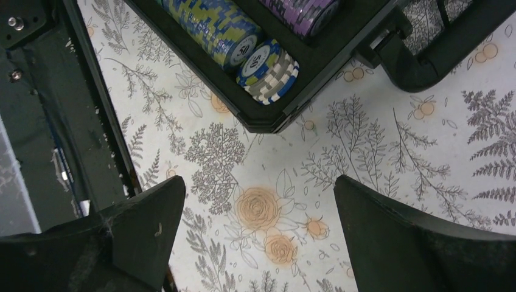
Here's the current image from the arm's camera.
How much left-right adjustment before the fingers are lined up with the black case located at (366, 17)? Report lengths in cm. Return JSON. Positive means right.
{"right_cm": 6.8}
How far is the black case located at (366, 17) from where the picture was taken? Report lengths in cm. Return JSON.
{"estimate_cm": 16.6}
